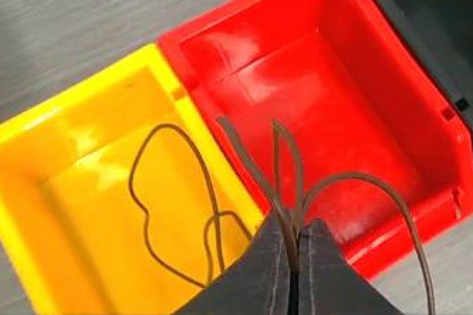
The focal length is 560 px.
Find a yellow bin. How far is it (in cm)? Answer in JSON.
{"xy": [78, 223], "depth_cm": 35.6}
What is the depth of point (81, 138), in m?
0.342
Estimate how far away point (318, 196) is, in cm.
37.1
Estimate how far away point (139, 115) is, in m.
0.358
